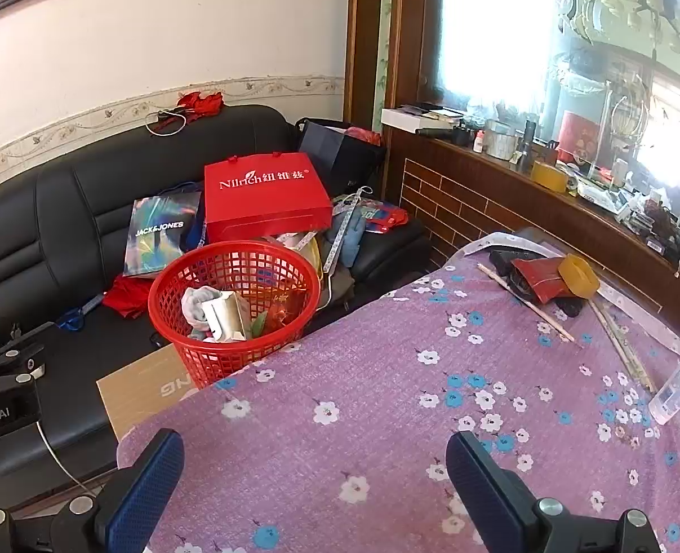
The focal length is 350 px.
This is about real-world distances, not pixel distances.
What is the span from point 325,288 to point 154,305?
1.878ft

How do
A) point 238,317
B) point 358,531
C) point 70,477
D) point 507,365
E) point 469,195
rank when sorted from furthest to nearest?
point 469,195
point 70,477
point 507,365
point 238,317
point 358,531

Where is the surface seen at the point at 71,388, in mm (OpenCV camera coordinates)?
(-674, 251, 640)

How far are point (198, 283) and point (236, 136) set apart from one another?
90.2 centimetres

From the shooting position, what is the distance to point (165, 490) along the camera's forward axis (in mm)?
79

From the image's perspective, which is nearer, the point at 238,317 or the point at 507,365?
the point at 238,317

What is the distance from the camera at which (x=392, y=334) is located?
1.278ft

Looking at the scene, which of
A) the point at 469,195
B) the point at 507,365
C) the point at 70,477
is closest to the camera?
the point at 507,365

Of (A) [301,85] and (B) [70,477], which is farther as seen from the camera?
(A) [301,85]

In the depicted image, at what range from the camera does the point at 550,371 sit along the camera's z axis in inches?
14.39

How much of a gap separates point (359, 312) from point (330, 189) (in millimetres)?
894

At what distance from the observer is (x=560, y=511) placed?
2.25 inches

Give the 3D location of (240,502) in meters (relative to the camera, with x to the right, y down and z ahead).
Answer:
(-0.076, 0.171, 0.216)

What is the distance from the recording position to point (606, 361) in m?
0.389

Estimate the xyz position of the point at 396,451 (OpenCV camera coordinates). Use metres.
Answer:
(0.052, 0.151, 0.273)

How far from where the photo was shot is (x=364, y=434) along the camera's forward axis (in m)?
0.286

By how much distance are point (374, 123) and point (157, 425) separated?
152.7 cm

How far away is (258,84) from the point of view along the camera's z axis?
1334 millimetres

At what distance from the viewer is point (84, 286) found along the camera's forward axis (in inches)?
35.31

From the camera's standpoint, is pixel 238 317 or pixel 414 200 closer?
pixel 238 317

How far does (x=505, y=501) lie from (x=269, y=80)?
1.631m

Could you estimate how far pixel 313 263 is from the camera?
91.5 centimetres

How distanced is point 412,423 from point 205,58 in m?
1.468
